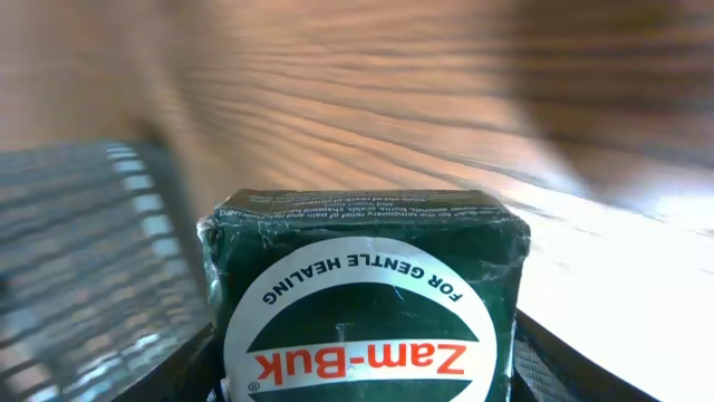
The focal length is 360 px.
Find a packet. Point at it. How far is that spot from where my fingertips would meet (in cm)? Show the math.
Where the fingertips would meet: at (353, 332), depth ≈ 9.5 cm
Packet: at (365, 278), depth ≈ 6.9 cm
Forward = object depth - fingertip depth = 6.9 - 9.5 = -2.6 cm
Right of the fingertips ≈ 0.2 cm
Down from the fingertips ≈ -2.0 cm
Total distance = √(forward² + right² + down²) = √((-2.6)² + 0.2² + (-2.0)²) = 3.3 cm
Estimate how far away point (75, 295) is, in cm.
41.0
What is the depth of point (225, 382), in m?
0.074
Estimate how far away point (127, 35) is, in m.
0.412
